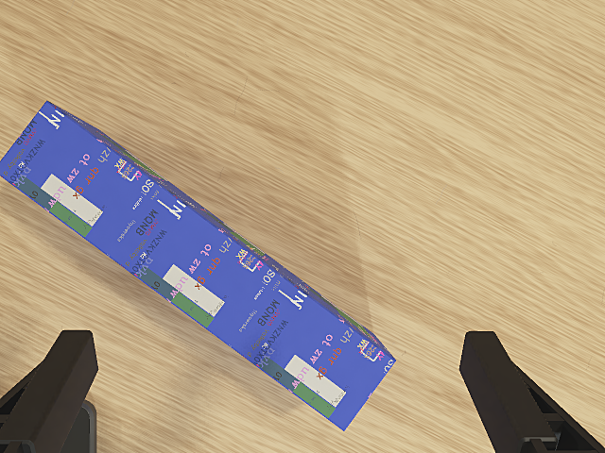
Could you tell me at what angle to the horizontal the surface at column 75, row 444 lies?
0 deg
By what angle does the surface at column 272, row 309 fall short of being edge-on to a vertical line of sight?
90 deg
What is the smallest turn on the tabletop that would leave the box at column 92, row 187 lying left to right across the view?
37 deg
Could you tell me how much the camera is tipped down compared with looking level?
88 deg
